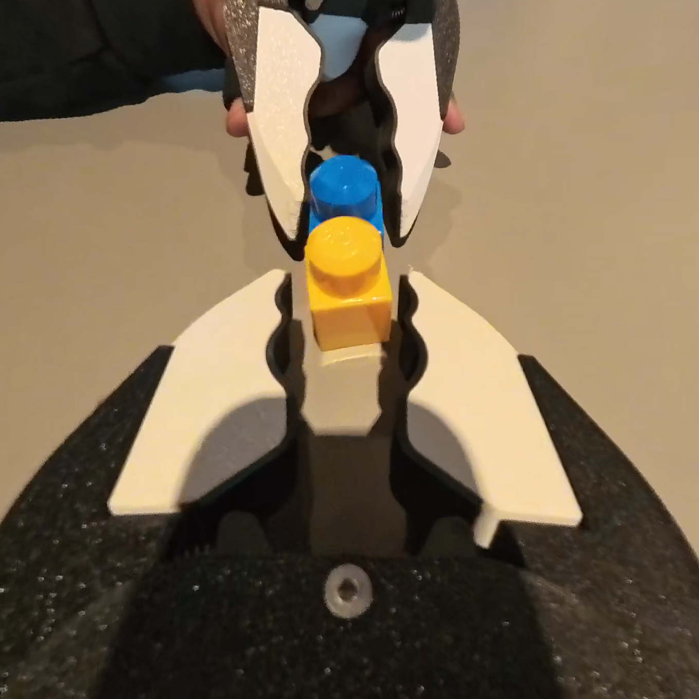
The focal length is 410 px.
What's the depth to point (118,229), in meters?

about 0.222 m

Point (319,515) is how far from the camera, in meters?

about 0.161 m

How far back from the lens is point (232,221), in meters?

about 0.221 m

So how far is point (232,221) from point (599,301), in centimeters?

about 18.9 cm

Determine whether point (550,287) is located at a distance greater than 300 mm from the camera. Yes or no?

no

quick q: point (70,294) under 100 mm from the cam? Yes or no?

no

